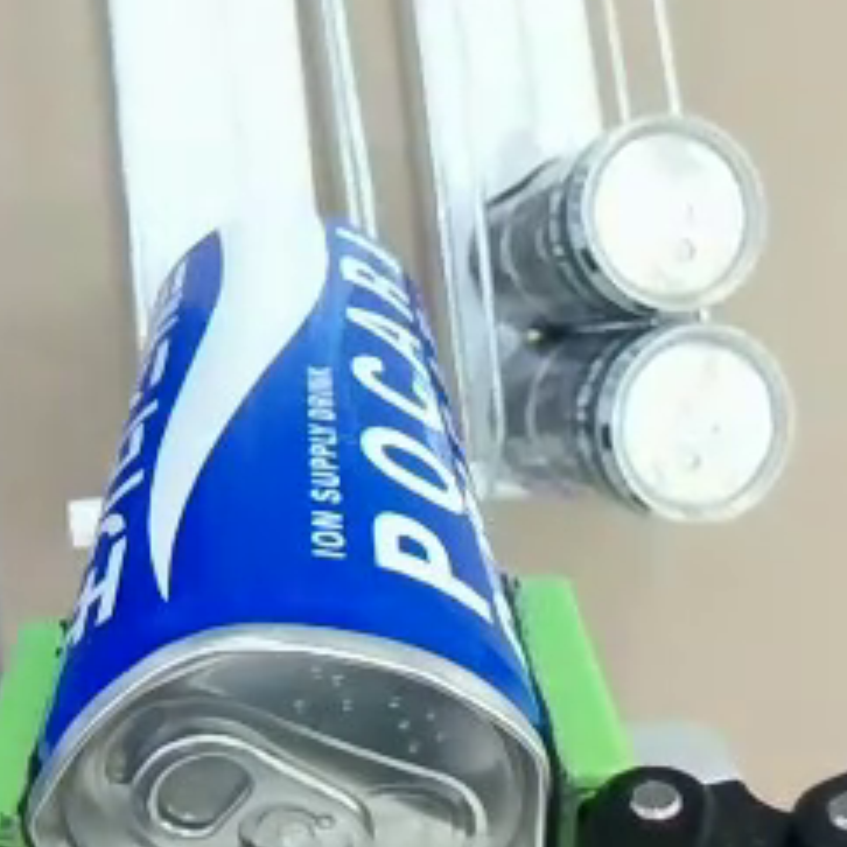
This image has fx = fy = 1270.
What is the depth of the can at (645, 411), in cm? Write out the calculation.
Physical size: about 5.0 cm
Endpoints: (645, 327), (645, 509)
Size in pixels = 509 - 327 = 182 px
Depth = focal length * physical size / size in pixels = 1270 * 5.0 / 182 = 34.9 cm
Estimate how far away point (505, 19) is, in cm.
48.4
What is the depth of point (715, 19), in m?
0.50
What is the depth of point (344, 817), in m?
0.11
